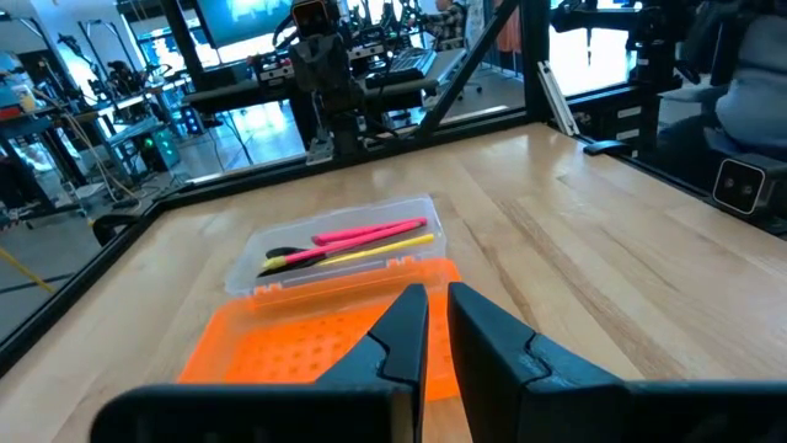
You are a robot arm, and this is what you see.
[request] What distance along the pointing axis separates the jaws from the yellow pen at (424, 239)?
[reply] 0.317 metres.
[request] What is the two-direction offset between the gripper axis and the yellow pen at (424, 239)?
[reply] Right by 0.020 metres, down by 0.110 metres.
